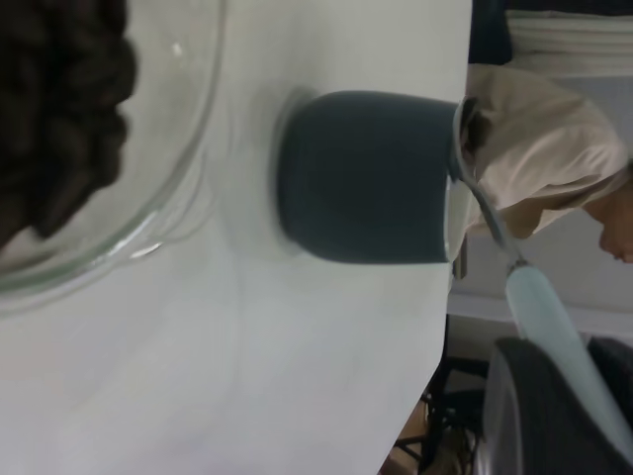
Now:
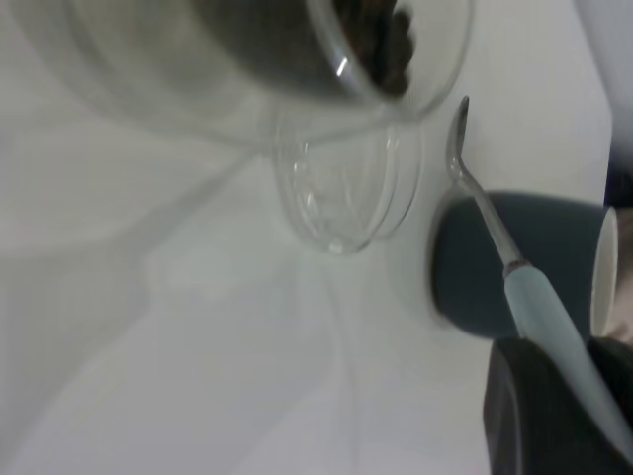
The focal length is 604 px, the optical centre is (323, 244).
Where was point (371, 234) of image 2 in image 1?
[189, 199]
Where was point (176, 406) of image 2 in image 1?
out of view
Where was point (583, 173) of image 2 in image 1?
[437, 17]
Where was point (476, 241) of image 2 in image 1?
[316, 176]
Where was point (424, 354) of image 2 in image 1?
[281, 289]
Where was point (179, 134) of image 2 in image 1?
out of view
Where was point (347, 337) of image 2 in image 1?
[182, 323]
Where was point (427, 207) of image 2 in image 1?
[258, 136]
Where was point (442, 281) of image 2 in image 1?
[287, 219]
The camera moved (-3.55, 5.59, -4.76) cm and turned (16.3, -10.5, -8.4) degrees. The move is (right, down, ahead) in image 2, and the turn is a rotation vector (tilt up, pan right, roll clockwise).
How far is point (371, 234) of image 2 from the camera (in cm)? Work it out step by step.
In image 1: (189, 199)
Lens distortion: small
Without the rotation = (189, 199) rotated by (-16.3, 10.5, 8.4) degrees = (296, 361)
Shift in y = 361 - 234 = 127 px
Pixels from centre = 361 - 244 = 117 px
Depth = (focal length · move down - pixels from centre · move ahead) / shift = (604 · 5.59 - 117 · (-4.76)) / 127 = (3376.36 - (-556.92)) / 127 = 3933.28 / 127 = 31.0 cm
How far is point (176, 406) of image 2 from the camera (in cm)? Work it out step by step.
In image 1: out of view, so can't triangulate
Depth ≈ 20.9 cm
